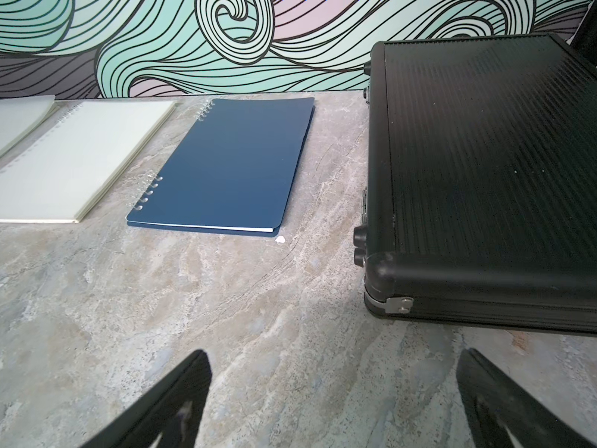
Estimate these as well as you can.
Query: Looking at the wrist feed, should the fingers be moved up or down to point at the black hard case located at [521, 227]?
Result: up
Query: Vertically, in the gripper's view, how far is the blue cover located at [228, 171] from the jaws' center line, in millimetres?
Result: up: 10
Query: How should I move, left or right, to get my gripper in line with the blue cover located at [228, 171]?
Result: left
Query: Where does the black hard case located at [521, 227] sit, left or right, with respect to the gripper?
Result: right
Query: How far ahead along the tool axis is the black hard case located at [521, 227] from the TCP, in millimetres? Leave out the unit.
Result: 66
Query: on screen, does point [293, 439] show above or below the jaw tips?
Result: below
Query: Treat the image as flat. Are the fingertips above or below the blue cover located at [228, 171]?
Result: below
